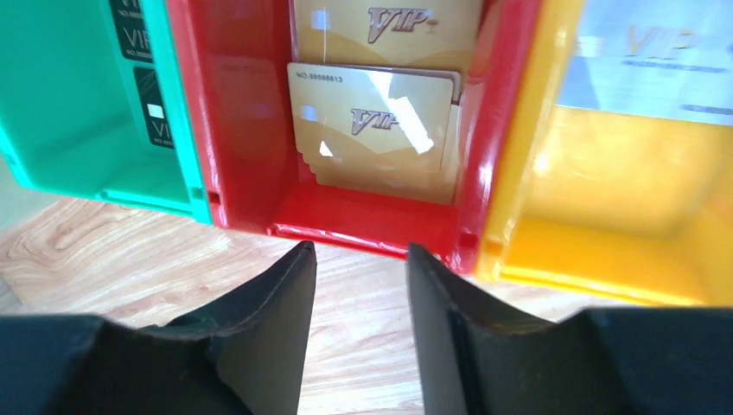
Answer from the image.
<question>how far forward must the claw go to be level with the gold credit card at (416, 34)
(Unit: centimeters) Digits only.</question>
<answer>9.2</answer>
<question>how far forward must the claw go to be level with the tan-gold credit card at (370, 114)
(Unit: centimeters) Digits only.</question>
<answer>8.4</answer>
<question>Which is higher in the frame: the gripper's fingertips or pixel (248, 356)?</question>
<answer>the gripper's fingertips</answer>
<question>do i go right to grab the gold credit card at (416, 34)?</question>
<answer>yes</answer>
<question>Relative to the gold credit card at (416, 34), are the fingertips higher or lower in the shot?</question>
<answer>lower</answer>
